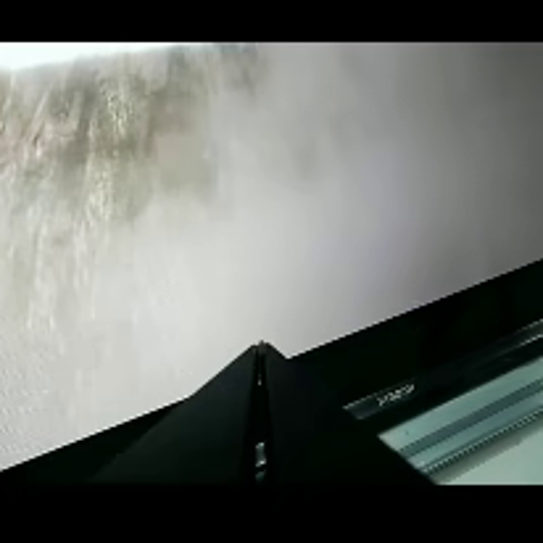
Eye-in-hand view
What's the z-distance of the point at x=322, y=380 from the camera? 15.3 inches
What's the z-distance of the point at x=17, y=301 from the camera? 12.5 inches
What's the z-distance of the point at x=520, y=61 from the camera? 18.1 inches
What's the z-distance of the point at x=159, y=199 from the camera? 13.7 inches
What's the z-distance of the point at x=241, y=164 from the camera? 14.5 inches
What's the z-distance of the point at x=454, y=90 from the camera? 17.1 inches
